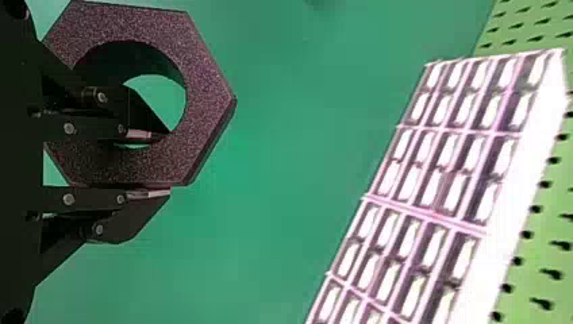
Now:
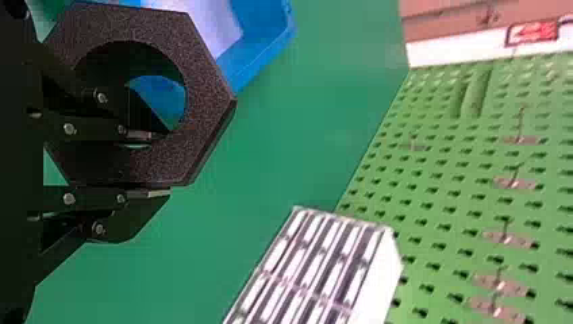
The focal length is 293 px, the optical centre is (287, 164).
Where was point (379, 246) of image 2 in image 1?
[547, 68]
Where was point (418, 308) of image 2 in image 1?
out of view
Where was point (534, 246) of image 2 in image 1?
out of view
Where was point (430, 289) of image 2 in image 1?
out of view
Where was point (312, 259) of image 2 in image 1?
[462, 102]
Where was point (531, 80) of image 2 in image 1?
out of view
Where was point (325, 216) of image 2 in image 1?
[468, 61]
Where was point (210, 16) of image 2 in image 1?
out of view
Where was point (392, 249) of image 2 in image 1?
[560, 75]
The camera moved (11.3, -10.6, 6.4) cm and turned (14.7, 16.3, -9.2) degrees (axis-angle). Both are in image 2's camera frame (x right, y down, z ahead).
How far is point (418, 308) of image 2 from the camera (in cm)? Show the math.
Match in image 1: out of view, so can't triangulate
Estimated depth: about 55.0 cm
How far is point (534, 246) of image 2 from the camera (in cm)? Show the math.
Match in image 1: out of view, so can't triangulate
Estimated depth: about 55.7 cm
